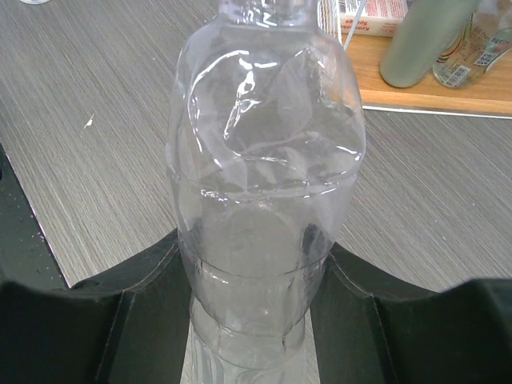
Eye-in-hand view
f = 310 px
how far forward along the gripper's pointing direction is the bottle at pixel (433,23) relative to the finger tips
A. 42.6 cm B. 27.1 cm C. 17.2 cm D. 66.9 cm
B.
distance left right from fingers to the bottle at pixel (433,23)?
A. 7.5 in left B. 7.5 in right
B.
